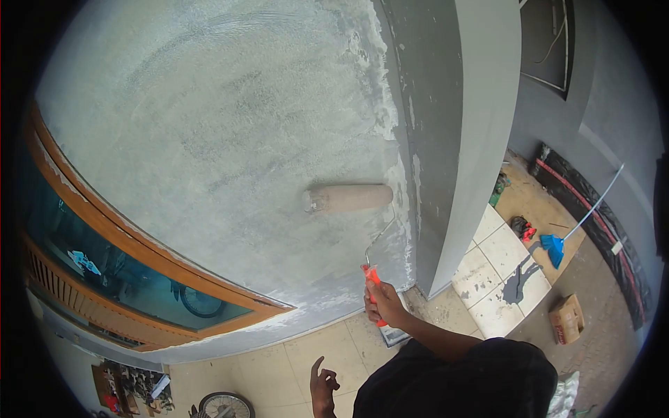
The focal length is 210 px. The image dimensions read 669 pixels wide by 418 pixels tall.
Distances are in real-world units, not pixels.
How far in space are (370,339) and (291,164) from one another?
4.669 feet

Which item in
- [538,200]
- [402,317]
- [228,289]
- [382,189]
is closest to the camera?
[402,317]

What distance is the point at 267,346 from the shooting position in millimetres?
1410

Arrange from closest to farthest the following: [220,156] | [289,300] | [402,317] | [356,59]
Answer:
[356,59] < [220,156] < [402,317] < [289,300]

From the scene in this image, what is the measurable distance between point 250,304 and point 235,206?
0.554 metres

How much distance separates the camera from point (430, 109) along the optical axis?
0.329 meters

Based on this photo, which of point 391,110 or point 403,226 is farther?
point 403,226

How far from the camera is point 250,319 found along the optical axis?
92.1 cm

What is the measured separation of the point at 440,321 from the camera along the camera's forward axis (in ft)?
4.143

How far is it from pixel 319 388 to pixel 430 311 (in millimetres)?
1196

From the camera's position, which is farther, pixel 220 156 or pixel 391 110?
pixel 391 110

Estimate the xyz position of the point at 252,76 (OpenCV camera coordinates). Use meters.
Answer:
(-0.141, -0.202, 0.263)

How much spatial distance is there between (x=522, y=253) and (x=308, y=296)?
1.724 meters

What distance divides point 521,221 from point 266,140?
2.010 m

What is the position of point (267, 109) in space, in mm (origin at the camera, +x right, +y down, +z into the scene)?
(-127, -162, 316)

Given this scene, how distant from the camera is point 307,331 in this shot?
142.3cm

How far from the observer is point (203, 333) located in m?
0.884

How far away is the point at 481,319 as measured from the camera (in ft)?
3.889

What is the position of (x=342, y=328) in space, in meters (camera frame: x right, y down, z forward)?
(-0.007, 0.904, 1.419)

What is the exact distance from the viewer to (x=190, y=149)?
0.296 metres

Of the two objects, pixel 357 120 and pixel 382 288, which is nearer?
pixel 357 120

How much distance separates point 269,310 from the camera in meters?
0.893

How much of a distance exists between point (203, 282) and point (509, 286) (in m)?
1.932
